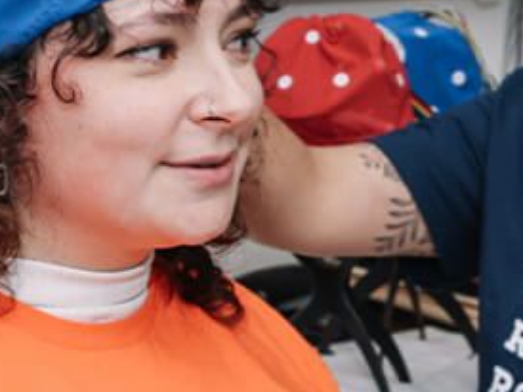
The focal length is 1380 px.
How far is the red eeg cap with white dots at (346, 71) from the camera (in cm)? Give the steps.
Endpoints: (260, 78), (407, 79)
Physical size: about 16.7 cm
Size in pixels = sqrt((407 - 260)^2 + (79 - 78)^2) = 147 px
Depth = focal length * physical size / size in pixels = 1380 * 16.7 / 147 = 156.8 cm
